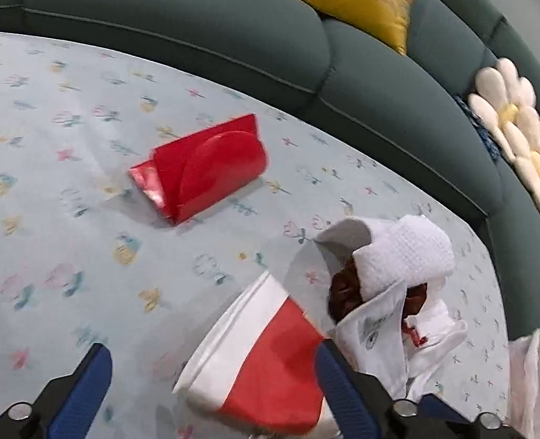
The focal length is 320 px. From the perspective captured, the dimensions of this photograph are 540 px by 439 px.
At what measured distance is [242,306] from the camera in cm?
16.2

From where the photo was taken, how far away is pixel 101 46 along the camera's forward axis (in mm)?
554

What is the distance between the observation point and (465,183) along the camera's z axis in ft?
2.623

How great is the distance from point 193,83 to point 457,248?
0.367 meters

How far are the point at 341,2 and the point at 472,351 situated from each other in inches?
36.82

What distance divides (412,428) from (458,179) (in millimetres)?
895

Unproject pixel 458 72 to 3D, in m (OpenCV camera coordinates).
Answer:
(0.792, -0.609, 1.056)

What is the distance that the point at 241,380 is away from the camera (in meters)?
0.137

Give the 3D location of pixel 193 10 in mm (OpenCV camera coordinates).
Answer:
(-132, -429, 543)

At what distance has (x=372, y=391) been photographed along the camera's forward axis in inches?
3.29

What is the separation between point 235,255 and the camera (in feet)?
0.684

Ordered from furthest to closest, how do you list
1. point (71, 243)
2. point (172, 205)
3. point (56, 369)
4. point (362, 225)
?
point (362, 225), point (172, 205), point (71, 243), point (56, 369)

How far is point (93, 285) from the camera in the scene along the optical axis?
15.4 cm

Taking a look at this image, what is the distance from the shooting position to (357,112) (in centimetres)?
68.5

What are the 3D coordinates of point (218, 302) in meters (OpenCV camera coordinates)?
(-0.030, 0.049, 0.186)

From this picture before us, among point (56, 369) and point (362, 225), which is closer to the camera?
point (56, 369)

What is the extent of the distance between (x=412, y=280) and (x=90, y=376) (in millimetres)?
198

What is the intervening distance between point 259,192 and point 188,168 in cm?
7.4

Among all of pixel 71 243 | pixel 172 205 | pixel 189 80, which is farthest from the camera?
pixel 189 80

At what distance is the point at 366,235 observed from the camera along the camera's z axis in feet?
0.701

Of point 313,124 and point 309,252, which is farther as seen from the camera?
point 313,124

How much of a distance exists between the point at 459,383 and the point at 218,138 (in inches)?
12.55

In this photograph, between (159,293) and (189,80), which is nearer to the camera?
(159,293)
